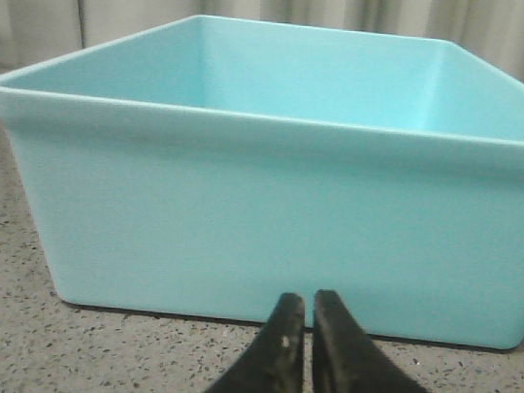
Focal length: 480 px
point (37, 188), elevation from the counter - 6.8 centimetres
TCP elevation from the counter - 7.7 centimetres
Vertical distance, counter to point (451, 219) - 7.3 centimetres
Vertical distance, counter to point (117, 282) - 2.1 centimetres
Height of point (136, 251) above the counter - 4.1 centimetres
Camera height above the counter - 16.3 centimetres
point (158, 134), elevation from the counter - 9.7 centimetres
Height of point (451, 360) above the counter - 0.0 centimetres
